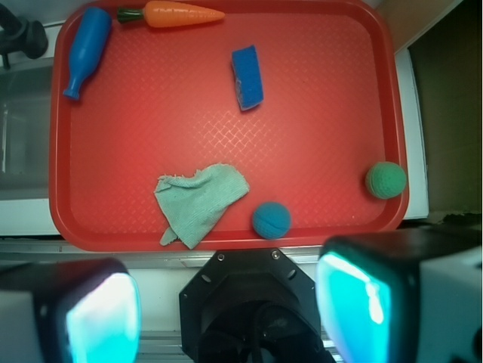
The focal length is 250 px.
**Someone told to hand over the right one of the blue knitted ball at <272, 220> and the blue bottle at <84, 46>, as seen in this photo, gives the blue knitted ball at <272, 220>. Was that wrong?
(A) yes (B) no**
(B) no

**Turning the picture a quarter turn clockwise, is the green ball at <386, 180> then below or above the blue knitted ball at <272, 220>?
(A) above (B) below**
(B) below

**Looking from the camera, where would a wedge on the orange carrot stop it from drifting sideways into the green ball at <386, 180>, left or right?
(A) right (B) left**
(A) right

**Viewed from the camera, which direction does the blue sponge move if it trades places with the blue bottle at <84, 46>: right or left?
(A) left (B) right**
(A) left

**Does dragging the red tray at <136, 136> rightward take it away from the middle of the image?
(A) yes (B) no**
(B) no

